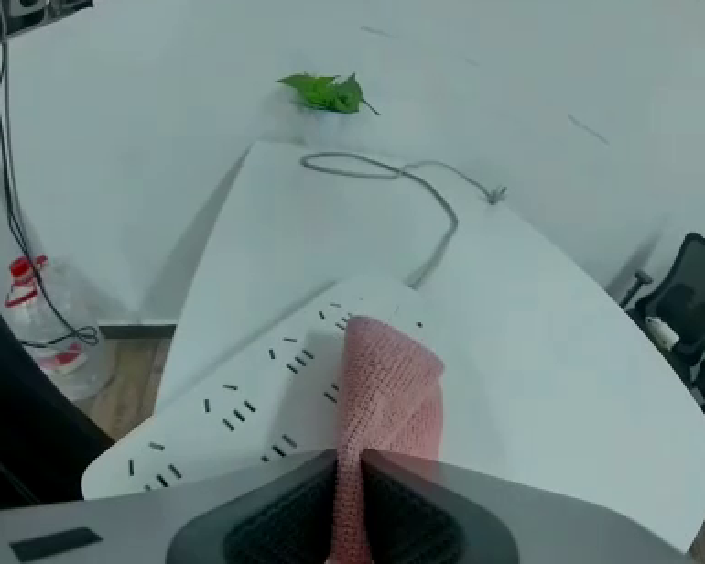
sensor-to-pink cloth near x=390, y=379 distance: 11.3 centimeters
point x=134, y=132 behind point x=185, y=343 (depth): 41.6 centimeters
less depth (point x=574, y=288 vs the white power strip near x=227, y=390): the white power strip near x=227, y=390
point x=493, y=325 observed depth: 24.8 centimeters
further back: point x=466, y=297 or point x=195, y=438: point x=466, y=297
